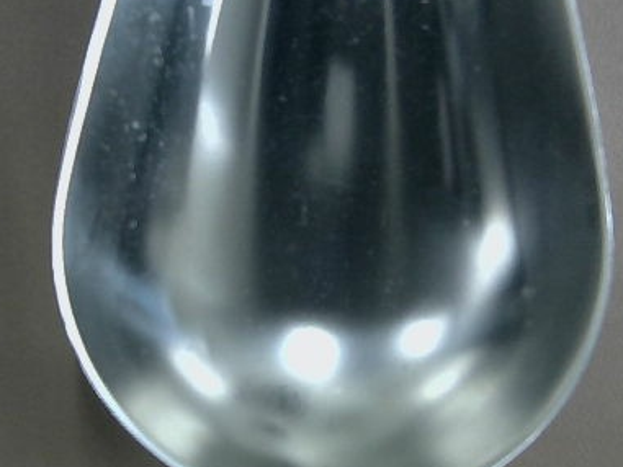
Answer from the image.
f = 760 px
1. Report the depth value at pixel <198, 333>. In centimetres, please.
~15.1 centimetres
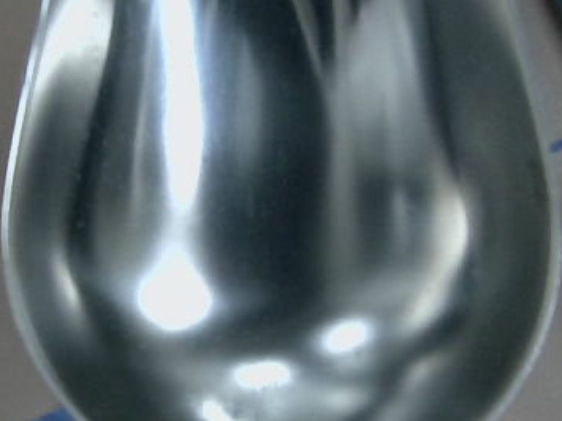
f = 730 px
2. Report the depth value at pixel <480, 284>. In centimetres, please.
~14.8 centimetres
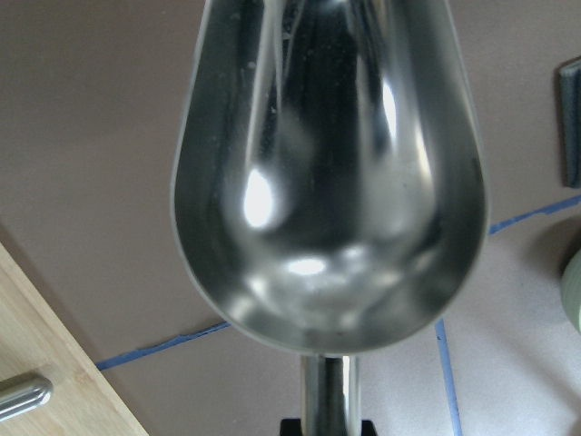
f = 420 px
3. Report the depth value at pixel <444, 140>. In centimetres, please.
~14.3 centimetres
